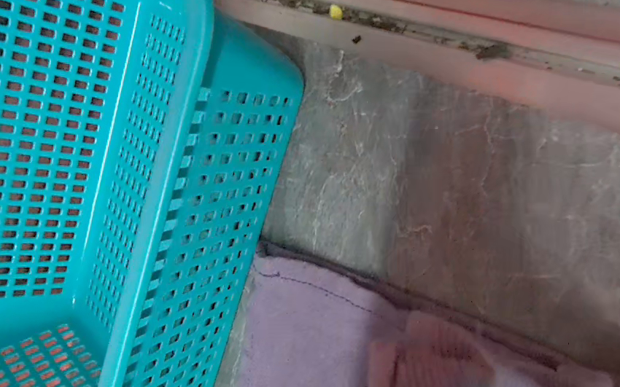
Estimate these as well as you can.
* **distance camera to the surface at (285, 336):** 0.323m
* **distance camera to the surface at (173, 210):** 0.256m
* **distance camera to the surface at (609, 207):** 0.195m
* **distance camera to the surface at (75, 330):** 0.485m
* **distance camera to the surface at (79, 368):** 0.452m
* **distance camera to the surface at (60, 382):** 0.441m
